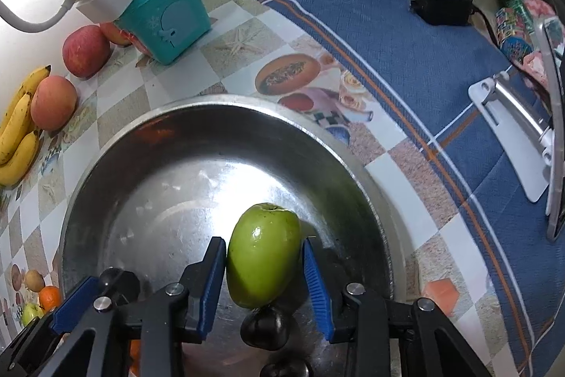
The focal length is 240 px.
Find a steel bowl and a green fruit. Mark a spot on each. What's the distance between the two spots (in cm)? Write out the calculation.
Steel bowl: at (174, 181), depth ~ 16.8 cm
Green fruit: at (264, 245), depth ~ 10.5 cm
Offset across the image ~ 7.0 cm
Depth offset = 16.8 - 10.5 = 6.3 cm
Total distance = sqrt(offset across the image**2 + depth offset**2) = sqrt(7.0**2 + 6.3**2) = 9.4 cm
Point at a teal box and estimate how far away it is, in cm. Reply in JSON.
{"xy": [165, 17], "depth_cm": 16.9}
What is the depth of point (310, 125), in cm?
12.4
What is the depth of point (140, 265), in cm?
15.7
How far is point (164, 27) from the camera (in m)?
0.176
